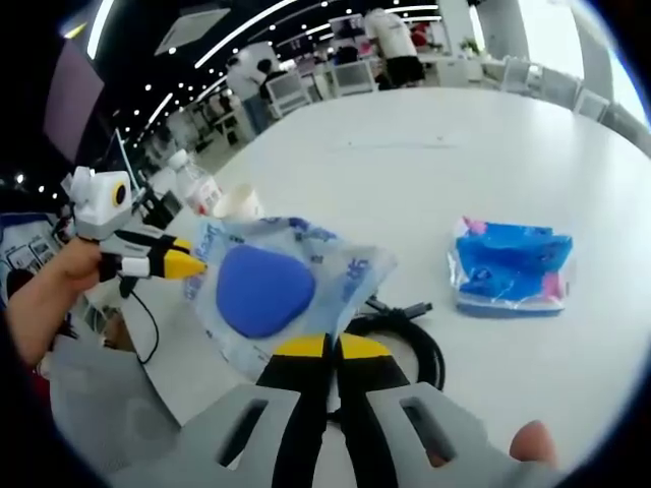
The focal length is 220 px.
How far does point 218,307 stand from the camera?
0.174m

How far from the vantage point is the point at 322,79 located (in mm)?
2942

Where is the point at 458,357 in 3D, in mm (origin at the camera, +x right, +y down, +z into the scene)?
(107, 98, 137)

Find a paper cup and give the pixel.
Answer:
[236, 201]

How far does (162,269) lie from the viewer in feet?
0.570

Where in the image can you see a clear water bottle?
(193, 183)

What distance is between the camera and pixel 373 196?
12.03 inches

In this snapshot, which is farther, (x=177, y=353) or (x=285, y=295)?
(x=177, y=353)

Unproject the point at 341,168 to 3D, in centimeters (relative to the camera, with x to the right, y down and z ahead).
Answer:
(2.1, -13.4, 38.9)

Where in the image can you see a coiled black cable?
(407, 344)

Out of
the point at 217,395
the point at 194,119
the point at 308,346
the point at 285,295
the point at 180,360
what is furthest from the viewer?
the point at 194,119

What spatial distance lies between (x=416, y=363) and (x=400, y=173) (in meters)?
0.277

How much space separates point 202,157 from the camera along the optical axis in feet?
14.381

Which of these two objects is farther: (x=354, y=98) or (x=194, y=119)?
(x=194, y=119)

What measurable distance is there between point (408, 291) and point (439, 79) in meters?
3.023

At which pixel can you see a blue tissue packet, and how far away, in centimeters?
[509, 266], 14.8 centimeters

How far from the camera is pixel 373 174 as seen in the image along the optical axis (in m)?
0.343

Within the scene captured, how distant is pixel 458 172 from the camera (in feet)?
0.926

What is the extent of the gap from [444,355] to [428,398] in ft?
0.399

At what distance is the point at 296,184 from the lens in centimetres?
40.2

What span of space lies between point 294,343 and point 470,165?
1.165 feet
